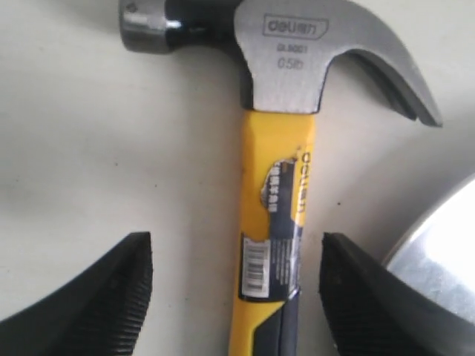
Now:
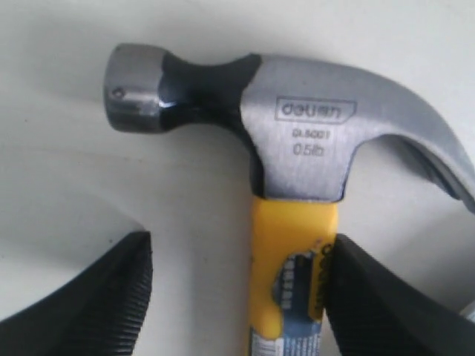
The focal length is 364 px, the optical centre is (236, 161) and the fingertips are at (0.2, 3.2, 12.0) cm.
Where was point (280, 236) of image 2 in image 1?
[267, 144]
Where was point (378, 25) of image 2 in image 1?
out of view
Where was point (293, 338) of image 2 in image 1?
[279, 239]
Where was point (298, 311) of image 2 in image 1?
[283, 214]
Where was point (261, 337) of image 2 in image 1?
[251, 239]
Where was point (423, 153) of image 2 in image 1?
[382, 70]
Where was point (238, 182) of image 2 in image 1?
[229, 109]
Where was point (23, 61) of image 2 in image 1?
out of view
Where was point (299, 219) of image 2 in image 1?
[282, 129]
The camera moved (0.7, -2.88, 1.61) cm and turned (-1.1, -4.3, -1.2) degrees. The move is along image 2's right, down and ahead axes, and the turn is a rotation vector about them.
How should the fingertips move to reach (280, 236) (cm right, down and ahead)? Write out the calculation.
Same point in image 1: (267, 144)
Lens distortion: small
Corrected for the turn = (267, 144) rotated by (1.1, 4.3, 1.2) degrees = (295, 138)
Shift in y = 138 − 236 = -98 px
Pixels from centre = 138 − 161 = -23 px
Depth = (focal length × move down − pixels from centre × move ahead) ÷ shift = (364 × (-2.88) − (-23) × 1.61) ÷ (-98) = (-1048.32 − (-37.03)) ÷ (-98) = -1011.29 ÷ (-98) = 10.3 cm
Right of the camera = (x − centre x) × depth ÷ focal length = (280 − 236) × 10.3 ÷ 364 = 1.2 cm
Down from the camera = (y − centre y) × depth ÷ focal length = (236 − 161) × 10.3 ÷ 364 = 2.1 cm
From the fingertips = (right, down, depth) − fingertips = (1.2, 2.1, 10.3) − (0.2, 3.2, 12.0) = (1.0, -1.1, -1.7) cm
Would the fingertips close on that exact spot? maybe
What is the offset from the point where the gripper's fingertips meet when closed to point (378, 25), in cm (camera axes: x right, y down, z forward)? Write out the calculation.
Same point in image 1: out of view, so can't triangulate
Estimated depth ≈ 10.9 cm
Right of the camera = (x − centre x) × depth ÷ focal length = (378 − 236) × 10.9 ÷ 364 = 4.3 cm
Down from the camera = (y − centre y) × depth ÷ focal length = (25 − 161) × 10.9 ÷ 364 = -4.1 cm
From the fingertips = (right, down, depth) − fingertips = (4.3, -4.1, 10.9) − (0.2, 3.2, 12.0) = (4.1, -7.3, -1.1) cm
Would the fingertips close on that exact spot? no
